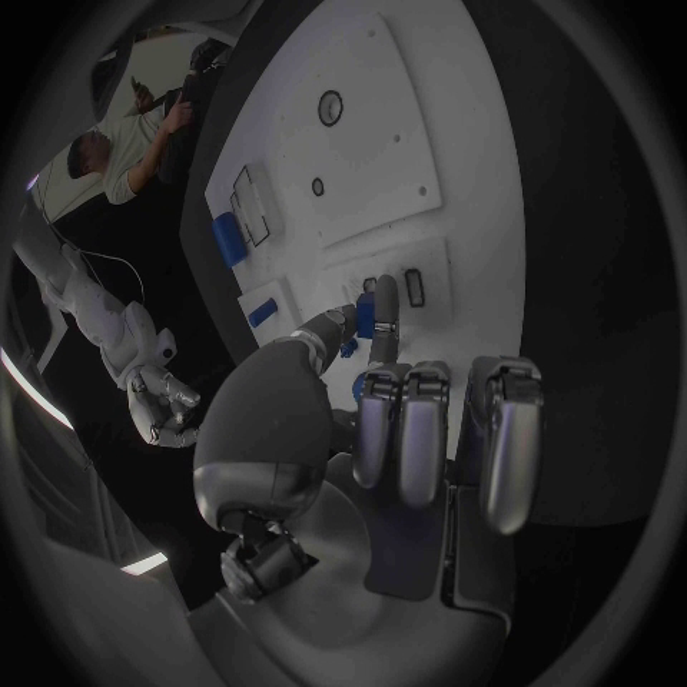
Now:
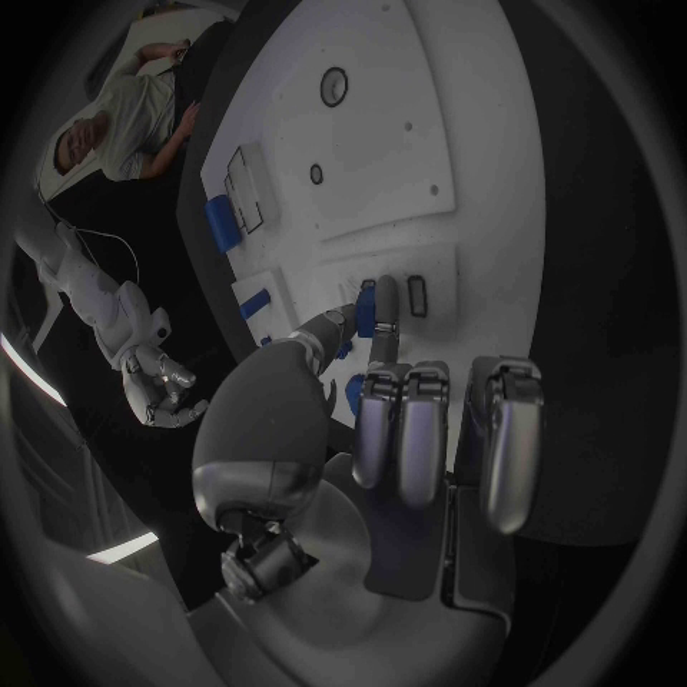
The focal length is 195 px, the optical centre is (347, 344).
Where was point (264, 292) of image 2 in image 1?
[270, 302]
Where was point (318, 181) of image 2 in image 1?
[320, 192]
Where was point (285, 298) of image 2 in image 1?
[291, 305]
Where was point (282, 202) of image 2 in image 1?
[286, 215]
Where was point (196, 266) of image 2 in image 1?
[201, 285]
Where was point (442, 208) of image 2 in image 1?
[431, 205]
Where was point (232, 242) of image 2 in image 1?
[238, 257]
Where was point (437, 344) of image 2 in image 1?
[436, 332]
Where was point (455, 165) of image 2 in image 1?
[440, 167]
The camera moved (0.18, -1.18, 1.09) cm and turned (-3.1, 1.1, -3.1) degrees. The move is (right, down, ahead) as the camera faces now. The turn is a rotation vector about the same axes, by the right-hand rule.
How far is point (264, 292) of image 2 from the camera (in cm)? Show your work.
Match in image 1: (270, 302)
Lens distortion: too large to triangulate
Depth: about 22.7 cm
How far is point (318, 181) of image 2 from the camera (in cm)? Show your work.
Match in image 1: (320, 192)
Lens distortion: too large to triangulate
Depth: about 12.3 cm
